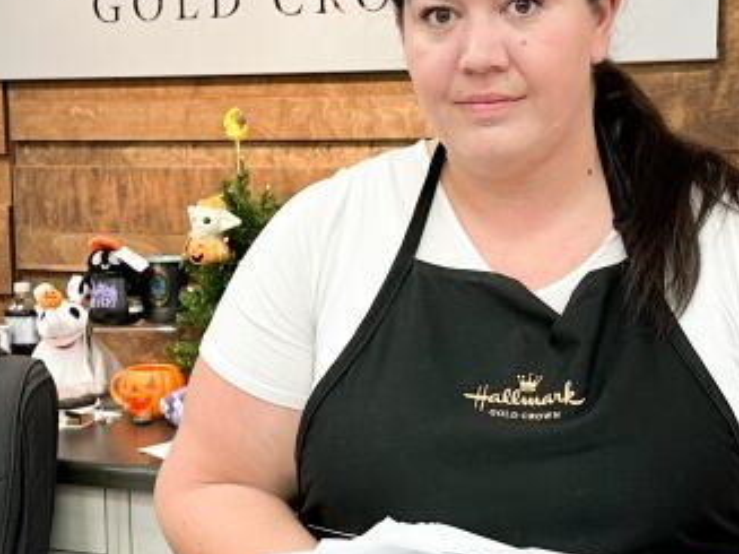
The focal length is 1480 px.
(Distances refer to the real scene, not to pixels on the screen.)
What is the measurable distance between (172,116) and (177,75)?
0.09m

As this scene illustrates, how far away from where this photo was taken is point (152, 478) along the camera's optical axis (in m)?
2.45

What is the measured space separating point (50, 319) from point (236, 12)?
31.1 inches

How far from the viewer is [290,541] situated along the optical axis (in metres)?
1.30

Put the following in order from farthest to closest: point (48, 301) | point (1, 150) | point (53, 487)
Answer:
point (1, 150) → point (48, 301) → point (53, 487)

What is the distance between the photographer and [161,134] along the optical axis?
10.8 ft

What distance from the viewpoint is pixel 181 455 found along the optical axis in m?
1.39

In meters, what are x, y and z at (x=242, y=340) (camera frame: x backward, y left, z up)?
(-1.38, 0.12, -0.06)

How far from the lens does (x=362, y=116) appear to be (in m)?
3.07

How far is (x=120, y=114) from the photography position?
3317mm

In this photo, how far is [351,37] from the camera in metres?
3.06

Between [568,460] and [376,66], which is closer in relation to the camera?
[568,460]

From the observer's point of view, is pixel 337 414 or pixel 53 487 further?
pixel 53 487

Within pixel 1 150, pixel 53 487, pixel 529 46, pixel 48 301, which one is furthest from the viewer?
pixel 1 150

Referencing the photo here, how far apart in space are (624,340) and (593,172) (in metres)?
0.19

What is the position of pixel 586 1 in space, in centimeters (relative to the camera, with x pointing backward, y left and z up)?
(-130, -19, 24)

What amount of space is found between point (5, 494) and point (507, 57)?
4.36 feet

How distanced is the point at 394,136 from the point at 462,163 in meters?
1.72

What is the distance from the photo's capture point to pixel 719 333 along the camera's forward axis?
1.29 m

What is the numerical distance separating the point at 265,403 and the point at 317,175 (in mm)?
1769

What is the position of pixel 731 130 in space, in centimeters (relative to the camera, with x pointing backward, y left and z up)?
(-276, -68, 27)

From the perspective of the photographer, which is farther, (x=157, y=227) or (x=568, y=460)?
(x=157, y=227)

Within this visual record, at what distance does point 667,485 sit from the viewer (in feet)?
4.11
